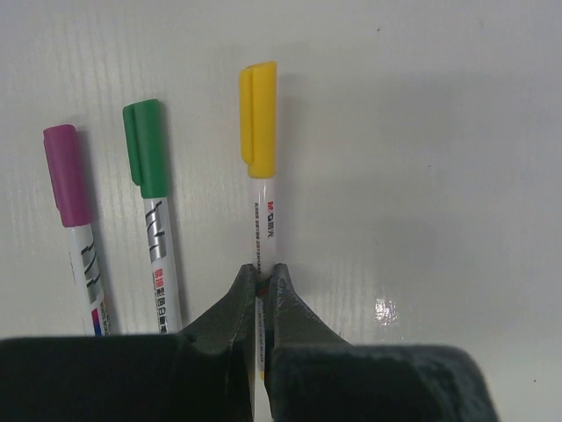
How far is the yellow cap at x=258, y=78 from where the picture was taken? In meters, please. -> The range from the camera to the yellow cap at x=258, y=78 is 0.116 m.
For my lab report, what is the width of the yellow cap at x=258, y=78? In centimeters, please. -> The yellow cap at x=258, y=78 has a width of 1.2 cm.
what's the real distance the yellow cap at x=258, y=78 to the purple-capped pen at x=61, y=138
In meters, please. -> Measured point to point, the yellow cap at x=258, y=78 and the purple-capped pen at x=61, y=138 are 0.085 m apart.
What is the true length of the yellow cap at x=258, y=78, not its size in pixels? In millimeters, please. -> The estimated length of the yellow cap at x=258, y=78 is 39 mm.
